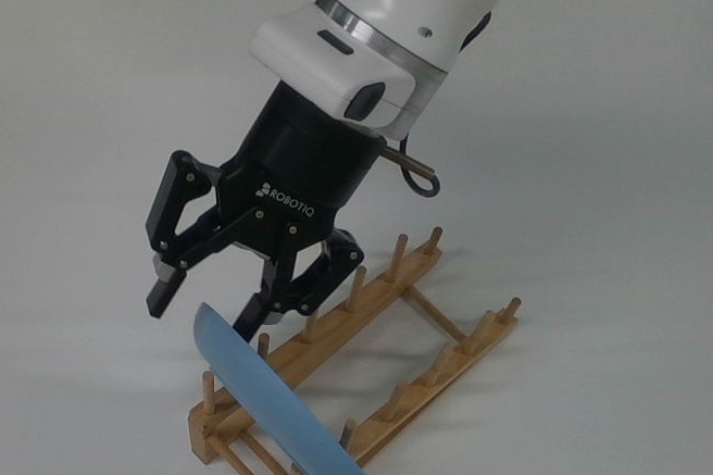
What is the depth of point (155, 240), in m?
0.59
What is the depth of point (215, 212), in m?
0.61
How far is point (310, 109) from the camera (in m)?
0.55
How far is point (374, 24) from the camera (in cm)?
51.9
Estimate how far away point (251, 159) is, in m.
0.57
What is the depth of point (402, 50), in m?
0.52
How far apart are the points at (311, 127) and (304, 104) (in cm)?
1.4
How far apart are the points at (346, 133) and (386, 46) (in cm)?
5.3
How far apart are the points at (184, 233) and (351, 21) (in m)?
0.17
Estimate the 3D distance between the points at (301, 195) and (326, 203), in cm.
1.7
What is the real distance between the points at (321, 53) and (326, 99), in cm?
2.3
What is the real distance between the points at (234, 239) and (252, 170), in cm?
4.4
